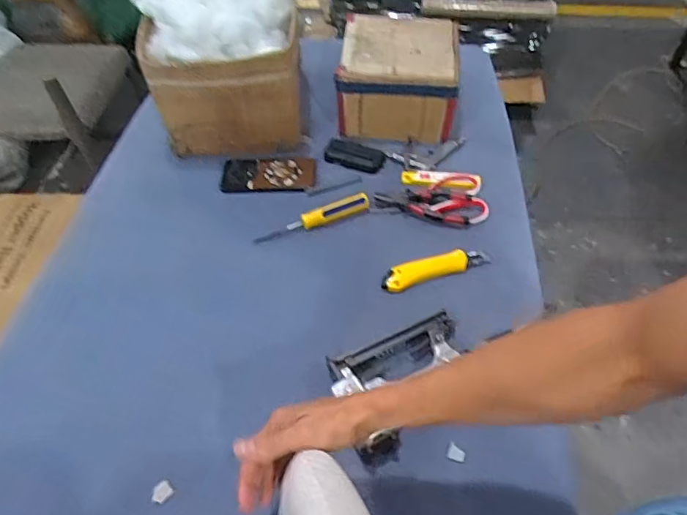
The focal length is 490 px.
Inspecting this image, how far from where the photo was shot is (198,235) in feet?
2.54

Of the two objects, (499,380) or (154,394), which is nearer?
(499,380)

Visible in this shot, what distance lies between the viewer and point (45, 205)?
1.70m

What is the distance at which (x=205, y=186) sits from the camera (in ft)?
2.82

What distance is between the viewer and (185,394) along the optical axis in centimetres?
63.1

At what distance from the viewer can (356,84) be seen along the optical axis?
0.86 m

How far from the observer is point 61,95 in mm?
1474

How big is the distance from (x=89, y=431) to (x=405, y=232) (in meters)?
0.52

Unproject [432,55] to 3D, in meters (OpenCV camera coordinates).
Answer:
(0.164, -0.371, 0.908)

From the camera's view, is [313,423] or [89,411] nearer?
[313,423]

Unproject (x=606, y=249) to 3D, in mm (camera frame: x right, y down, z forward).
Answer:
(922, -27, 1733)

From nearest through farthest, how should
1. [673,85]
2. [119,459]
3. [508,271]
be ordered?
[119,459], [508,271], [673,85]

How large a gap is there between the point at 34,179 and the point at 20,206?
407mm

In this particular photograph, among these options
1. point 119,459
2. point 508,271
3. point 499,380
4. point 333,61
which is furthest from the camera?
point 333,61

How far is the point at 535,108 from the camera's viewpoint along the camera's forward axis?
2.16 metres

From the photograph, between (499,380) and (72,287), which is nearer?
(499,380)

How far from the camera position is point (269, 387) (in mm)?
645

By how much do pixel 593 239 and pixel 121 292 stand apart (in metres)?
1.60

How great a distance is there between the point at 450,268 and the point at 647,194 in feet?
4.74

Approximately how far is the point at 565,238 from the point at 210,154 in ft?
4.44

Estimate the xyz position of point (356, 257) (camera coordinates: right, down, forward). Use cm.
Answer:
(2.0, 0.1, 76.3)

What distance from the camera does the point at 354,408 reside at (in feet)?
1.46

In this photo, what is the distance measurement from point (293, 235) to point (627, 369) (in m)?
0.54
